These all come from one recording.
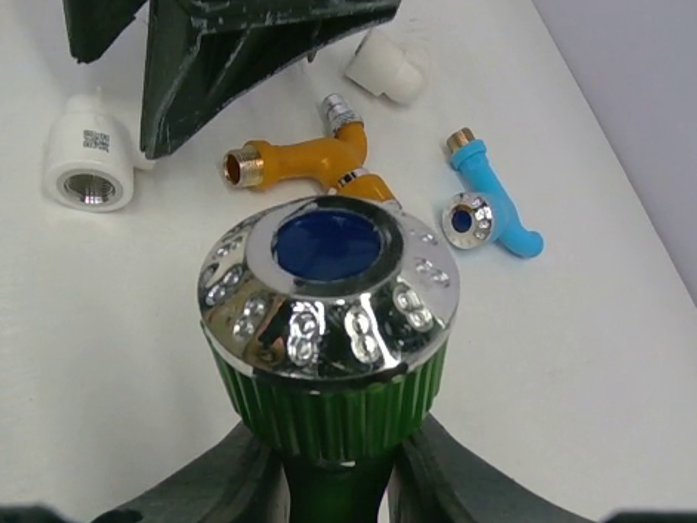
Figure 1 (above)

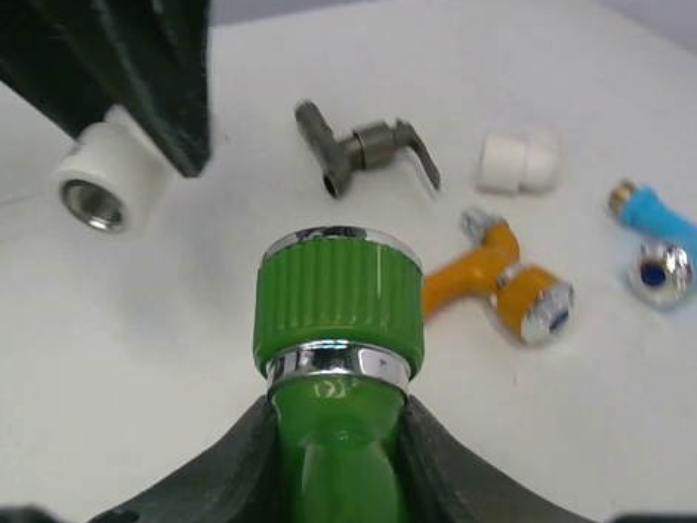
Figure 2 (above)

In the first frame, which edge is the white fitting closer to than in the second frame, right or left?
left
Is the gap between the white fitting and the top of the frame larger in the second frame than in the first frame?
yes
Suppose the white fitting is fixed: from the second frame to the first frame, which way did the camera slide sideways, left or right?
right
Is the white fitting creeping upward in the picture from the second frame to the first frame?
yes
